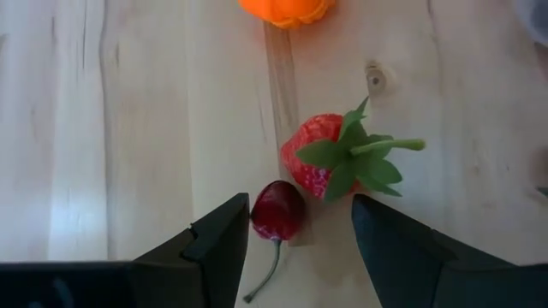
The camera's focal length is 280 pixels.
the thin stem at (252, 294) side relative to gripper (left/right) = left
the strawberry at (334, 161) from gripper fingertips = 2.6cm
